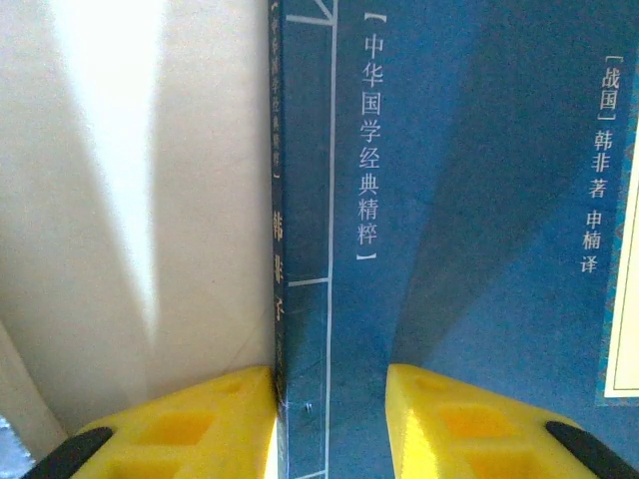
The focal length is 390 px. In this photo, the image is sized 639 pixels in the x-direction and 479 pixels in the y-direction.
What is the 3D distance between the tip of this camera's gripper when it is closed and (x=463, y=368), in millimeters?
34

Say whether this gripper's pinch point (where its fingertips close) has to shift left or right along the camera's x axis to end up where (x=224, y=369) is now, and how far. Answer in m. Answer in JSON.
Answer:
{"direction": "left", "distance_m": 0.023}

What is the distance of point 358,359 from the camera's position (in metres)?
0.088

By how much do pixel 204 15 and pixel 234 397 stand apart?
7.0 cm

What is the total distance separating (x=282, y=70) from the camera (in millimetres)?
69

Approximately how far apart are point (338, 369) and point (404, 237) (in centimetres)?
3.3

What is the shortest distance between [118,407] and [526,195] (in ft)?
0.326

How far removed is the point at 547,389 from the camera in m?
0.104

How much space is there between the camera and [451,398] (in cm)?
7.2

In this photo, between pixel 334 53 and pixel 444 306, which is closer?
pixel 334 53

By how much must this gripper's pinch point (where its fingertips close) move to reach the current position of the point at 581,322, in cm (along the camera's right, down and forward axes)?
(6.7, -1.2, 0.9)

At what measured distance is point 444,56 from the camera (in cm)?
7.8

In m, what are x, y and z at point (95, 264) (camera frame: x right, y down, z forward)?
(-0.041, 0.005, 0.070)

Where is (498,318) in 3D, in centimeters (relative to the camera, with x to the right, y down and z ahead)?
(4.4, 2.0, 9.6)

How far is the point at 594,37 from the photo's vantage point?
0.086 metres

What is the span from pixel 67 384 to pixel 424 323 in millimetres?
74

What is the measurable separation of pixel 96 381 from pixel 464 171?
8.6 centimetres

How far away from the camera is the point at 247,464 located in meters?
0.072

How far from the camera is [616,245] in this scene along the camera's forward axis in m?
0.099

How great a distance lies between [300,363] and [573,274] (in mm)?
72

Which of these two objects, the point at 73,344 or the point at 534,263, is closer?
the point at 73,344

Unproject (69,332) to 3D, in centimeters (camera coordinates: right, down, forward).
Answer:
(-4.6, 1.7, 7.1)

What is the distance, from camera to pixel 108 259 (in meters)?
0.071
